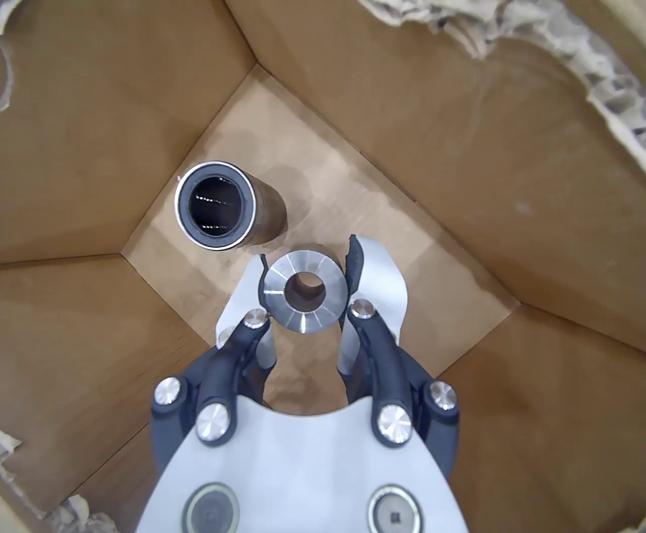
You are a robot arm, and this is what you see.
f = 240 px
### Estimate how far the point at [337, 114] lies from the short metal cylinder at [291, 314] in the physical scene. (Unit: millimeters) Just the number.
137

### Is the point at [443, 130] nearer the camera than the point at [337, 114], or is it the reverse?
point at [443, 130]

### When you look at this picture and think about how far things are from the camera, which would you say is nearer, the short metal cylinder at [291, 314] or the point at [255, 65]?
short metal cylinder at [291, 314]

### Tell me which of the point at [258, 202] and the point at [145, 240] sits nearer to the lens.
point at [258, 202]

